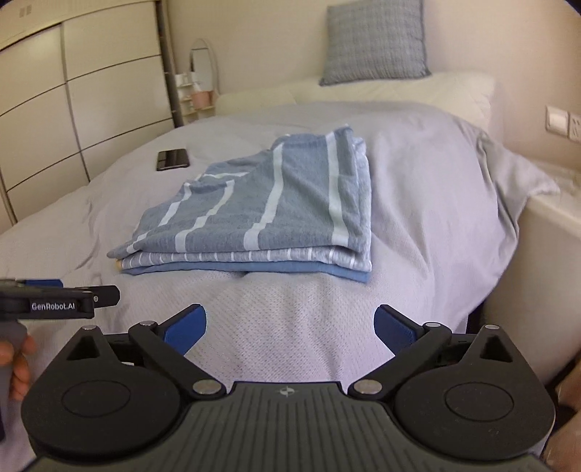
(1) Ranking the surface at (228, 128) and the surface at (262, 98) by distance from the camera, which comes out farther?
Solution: surface at (262, 98)
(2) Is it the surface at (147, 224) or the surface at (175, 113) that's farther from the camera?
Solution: surface at (175, 113)
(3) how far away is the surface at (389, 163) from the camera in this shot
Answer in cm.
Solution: 36.1
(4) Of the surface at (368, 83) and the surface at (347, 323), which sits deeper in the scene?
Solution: surface at (368, 83)
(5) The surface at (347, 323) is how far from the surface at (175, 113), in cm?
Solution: 250.5
